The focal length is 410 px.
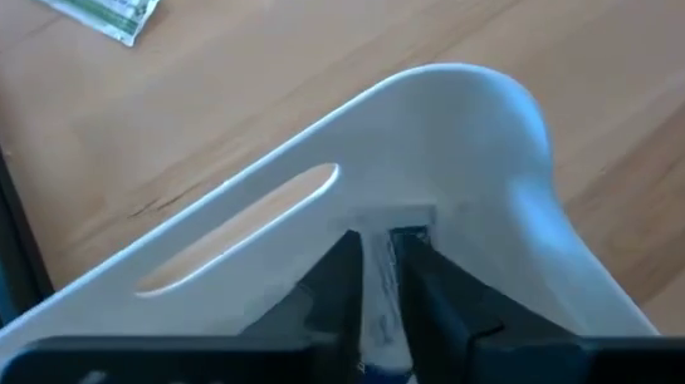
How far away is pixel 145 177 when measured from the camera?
175 millimetres

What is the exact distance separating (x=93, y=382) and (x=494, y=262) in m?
0.107

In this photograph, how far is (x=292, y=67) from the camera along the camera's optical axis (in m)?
0.180

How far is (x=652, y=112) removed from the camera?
0.514ft

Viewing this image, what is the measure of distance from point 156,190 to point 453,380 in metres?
0.147

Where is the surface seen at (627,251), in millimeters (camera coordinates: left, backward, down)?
(-104, -146, 22)

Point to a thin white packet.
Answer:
[381,299]

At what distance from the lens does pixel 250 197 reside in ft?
0.292

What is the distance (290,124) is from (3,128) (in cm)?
13.8

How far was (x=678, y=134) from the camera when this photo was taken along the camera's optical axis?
0.503 ft

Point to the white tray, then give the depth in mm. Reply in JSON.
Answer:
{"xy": [470, 142], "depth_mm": 98}

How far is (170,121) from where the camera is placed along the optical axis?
0.180m

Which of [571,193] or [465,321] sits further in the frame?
[571,193]

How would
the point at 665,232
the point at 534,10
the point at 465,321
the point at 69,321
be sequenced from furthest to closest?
the point at 534,10
the point at 665,232
the point at 69,321
the point at 465,321

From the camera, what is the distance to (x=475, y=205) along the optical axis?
0.113 meters

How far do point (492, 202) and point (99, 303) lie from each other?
0.097 m

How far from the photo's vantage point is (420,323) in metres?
0.082

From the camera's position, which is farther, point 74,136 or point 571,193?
point 74,136

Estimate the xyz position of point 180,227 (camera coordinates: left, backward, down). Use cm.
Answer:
(3.4, -8.5, 0.7)
